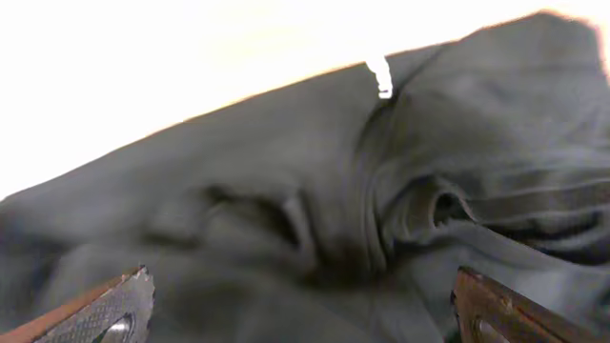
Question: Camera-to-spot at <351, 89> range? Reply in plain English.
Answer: The distance from the camera to the spot at <351, 89> is 18.4 centimeters.

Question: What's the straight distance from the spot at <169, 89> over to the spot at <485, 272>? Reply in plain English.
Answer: The real-world distance between the spot at <169, 89> and the spot at <485, 272> is approximately 18.8 centimeters.

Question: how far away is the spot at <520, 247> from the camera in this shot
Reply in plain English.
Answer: The range from the camera to the spot at <520, 247> is 15.2 centimeters.

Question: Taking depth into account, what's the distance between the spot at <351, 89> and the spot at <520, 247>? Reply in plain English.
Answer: The spot at <351, 89> and the spot at <520, 247> are 12.2 centimeters apart.

